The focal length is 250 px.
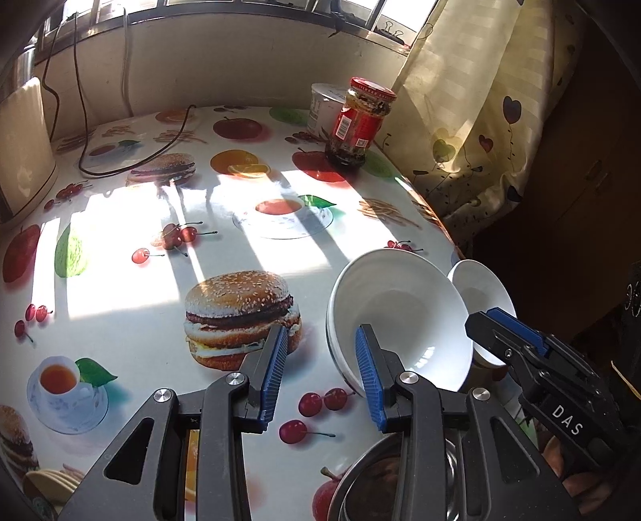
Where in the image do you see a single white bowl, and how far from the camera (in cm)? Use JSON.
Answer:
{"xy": [480, 289], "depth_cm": 22.0}

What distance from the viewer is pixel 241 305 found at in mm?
190

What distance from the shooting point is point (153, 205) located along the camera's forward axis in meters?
0.21

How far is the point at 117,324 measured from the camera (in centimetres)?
14.4

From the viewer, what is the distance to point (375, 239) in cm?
27.7

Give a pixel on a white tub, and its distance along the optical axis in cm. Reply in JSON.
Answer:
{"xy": [324, 108], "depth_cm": 32.2}

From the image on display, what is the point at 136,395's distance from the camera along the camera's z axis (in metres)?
0.12

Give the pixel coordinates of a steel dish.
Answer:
[372, 481]

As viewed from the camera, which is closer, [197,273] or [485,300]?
[197,273]

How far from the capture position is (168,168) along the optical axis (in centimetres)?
24.6

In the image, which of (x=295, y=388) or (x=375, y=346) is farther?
(x=295, y=388)

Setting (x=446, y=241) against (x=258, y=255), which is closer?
(x=258, y=255)

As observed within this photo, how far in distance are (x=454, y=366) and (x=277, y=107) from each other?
52.0cm

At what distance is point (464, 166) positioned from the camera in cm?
44.4

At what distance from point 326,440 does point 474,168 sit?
59.0 centimetres

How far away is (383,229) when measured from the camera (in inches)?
11.44

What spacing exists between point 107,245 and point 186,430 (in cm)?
20.8

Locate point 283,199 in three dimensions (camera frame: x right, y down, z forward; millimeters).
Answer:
(-40, -79, 269)

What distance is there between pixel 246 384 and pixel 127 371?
0.13 meters

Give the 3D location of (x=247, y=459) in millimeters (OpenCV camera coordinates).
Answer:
(-49, 131, 127)

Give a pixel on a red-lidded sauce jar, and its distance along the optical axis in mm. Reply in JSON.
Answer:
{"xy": [358, 124], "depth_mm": 282}
